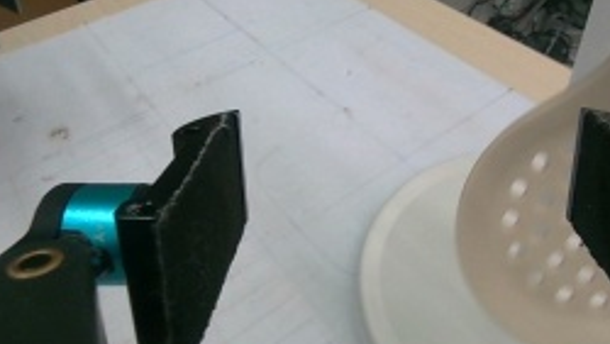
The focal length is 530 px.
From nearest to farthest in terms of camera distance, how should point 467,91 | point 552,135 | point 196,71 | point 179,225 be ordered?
point 179,225 → point 552,135 → point 467,91 → point 196,71

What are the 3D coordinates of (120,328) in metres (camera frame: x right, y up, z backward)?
(-0.110, -0.094, -0.339)

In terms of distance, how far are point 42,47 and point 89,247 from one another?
588 mm

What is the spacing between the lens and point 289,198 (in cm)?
39.5

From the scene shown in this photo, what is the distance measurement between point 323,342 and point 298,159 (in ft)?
0.50

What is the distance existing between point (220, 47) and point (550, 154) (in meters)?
0.42

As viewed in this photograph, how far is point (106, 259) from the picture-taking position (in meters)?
0.08

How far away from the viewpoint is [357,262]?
34.6 centimetres

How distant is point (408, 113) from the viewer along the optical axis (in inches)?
17.32

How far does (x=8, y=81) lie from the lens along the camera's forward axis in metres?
0.55

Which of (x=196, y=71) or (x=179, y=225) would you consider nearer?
(x=179, y=225)

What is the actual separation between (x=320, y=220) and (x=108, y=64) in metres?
0.31

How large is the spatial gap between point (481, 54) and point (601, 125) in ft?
1.42

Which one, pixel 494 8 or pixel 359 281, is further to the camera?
pixel 494 8

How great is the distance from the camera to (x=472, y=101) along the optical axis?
43.9 centimetres

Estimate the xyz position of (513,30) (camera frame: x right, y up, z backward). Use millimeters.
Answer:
(650, 439, -1567)

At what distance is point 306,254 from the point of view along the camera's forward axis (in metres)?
0.36

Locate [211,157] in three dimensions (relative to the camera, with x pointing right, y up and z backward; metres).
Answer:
(-0.016, 0.003, -0.093)

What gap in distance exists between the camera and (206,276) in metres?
0.09

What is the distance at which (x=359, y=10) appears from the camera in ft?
1.87

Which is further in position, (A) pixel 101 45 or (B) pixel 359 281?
(A) pixel 101 45

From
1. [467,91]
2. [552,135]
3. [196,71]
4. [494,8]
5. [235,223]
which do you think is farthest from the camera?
[494,8]

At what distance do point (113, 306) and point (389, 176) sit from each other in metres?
0.20
